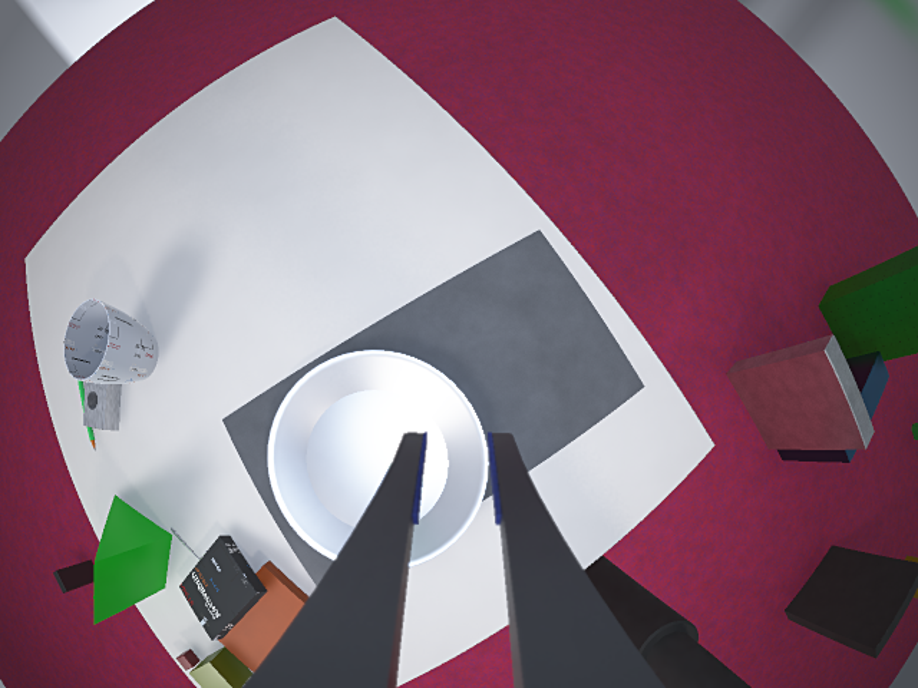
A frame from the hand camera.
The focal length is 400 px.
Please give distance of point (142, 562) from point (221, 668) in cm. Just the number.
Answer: 15.2
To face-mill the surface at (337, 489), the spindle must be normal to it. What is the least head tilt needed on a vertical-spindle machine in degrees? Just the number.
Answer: 0
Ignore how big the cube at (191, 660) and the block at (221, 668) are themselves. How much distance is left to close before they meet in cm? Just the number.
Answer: 1.7
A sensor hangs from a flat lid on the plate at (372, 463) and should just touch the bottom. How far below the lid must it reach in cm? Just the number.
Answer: 1.6
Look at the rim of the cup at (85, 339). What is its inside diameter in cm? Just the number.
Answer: 8.7
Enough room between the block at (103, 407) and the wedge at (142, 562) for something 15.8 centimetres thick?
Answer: No
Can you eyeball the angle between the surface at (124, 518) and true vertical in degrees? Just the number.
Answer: 0
